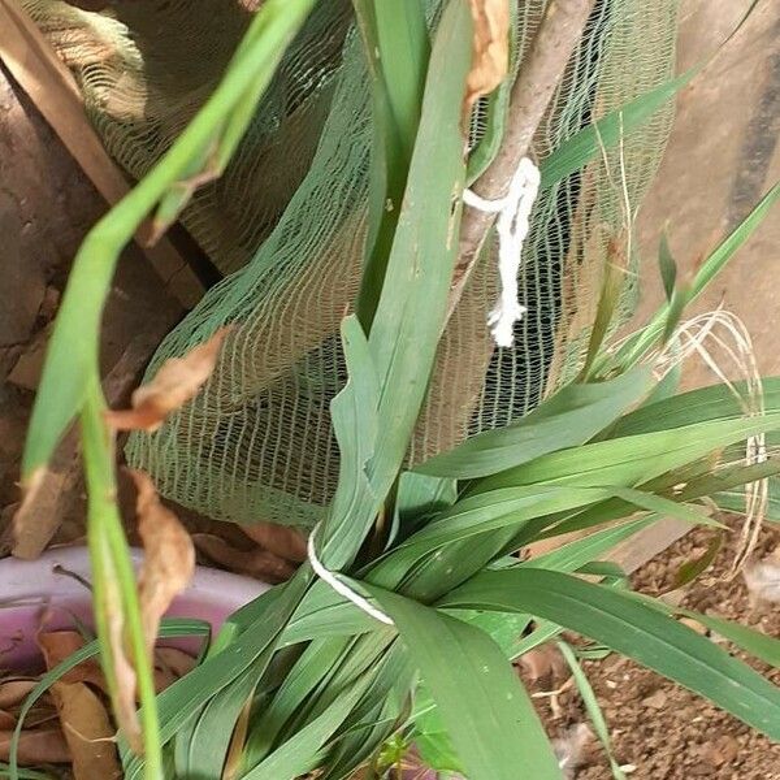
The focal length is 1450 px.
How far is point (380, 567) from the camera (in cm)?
80.0
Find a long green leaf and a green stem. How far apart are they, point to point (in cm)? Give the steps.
Long green leaf: pixel (542, 428), depth: about 67.1 cm
Green stem: pixel (117, 575), depth: about 42.6 cm
Offset in the image plane: about 15.6 cm
Depth offset = 67.1 - 42.6 = 24.5 cm
Straight-line distance = sqrt(offset in the image plane^2 + depth offset^2) = sqrt(15.6^2 + 24.5^2) = 29.0 cm
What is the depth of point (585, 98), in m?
0.924
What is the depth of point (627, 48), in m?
0.934
